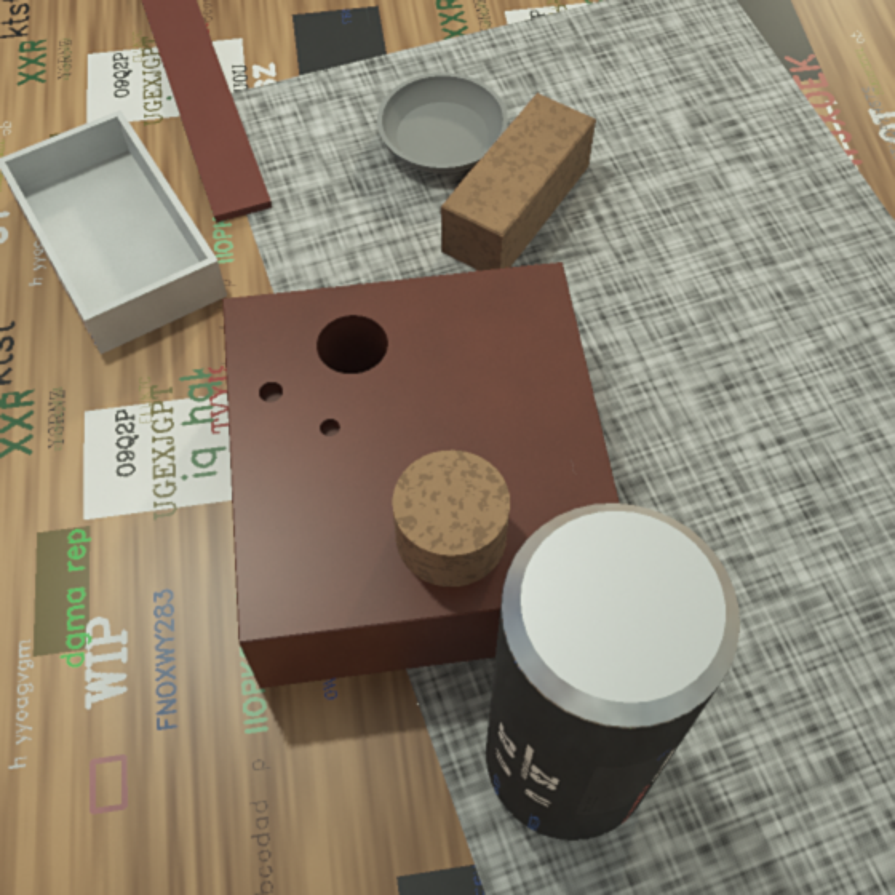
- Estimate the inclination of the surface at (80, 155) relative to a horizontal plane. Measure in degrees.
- 90°
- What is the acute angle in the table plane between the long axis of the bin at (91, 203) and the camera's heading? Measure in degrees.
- 31°
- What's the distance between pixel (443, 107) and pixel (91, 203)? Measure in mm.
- 159 mm
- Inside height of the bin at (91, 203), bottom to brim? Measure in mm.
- 20 mm
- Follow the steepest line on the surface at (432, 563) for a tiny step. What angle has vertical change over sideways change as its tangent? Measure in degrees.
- 90°
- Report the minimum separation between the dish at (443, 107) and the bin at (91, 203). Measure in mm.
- 91 mm
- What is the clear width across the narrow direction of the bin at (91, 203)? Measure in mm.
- 50 mm
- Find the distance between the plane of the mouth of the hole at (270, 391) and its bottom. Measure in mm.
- 6 mm
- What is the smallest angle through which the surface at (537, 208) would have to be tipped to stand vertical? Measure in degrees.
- 0°
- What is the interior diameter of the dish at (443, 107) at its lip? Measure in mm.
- 52 mm
